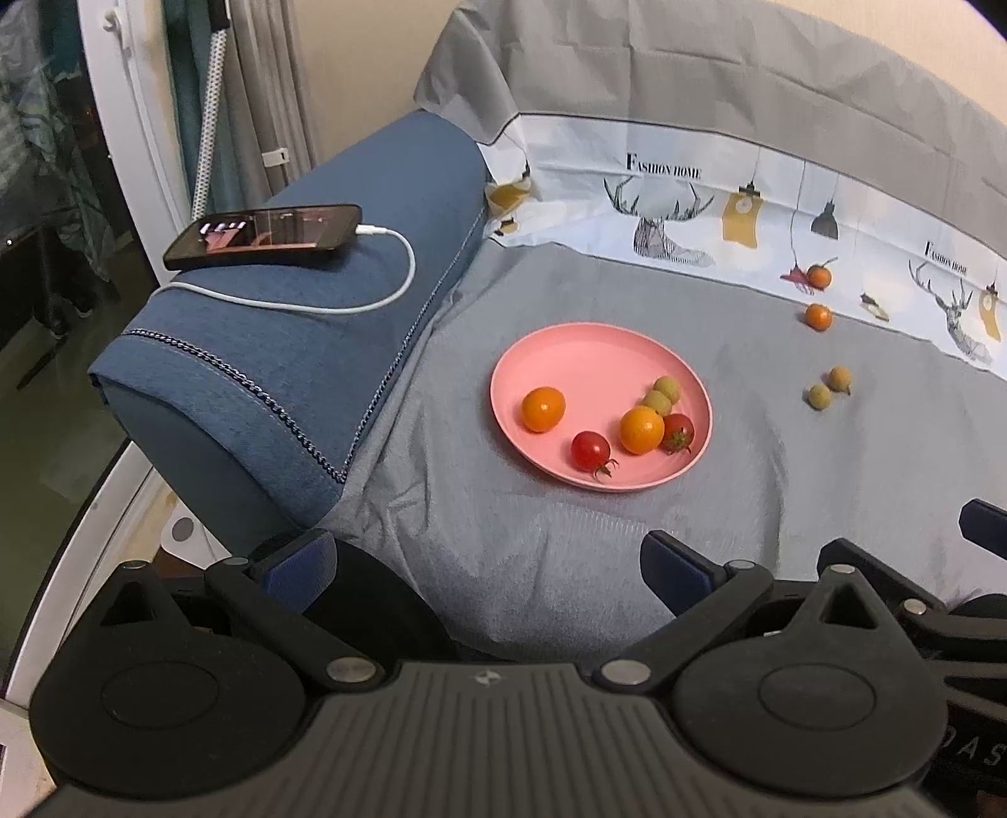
Which has the narrower real-world width, the fruit at (543, 407) or the pink plate at (603, 367)? Answer: the fruit
To move the fruit at (543, 407) onto the spot where the pink plate at (603, 367) is, which way and how far in camera left/right, up/down and forward/back? Give it in mm. Answer: right 66 millimeters, then up 41 millimeters, then forward 63 millimeters
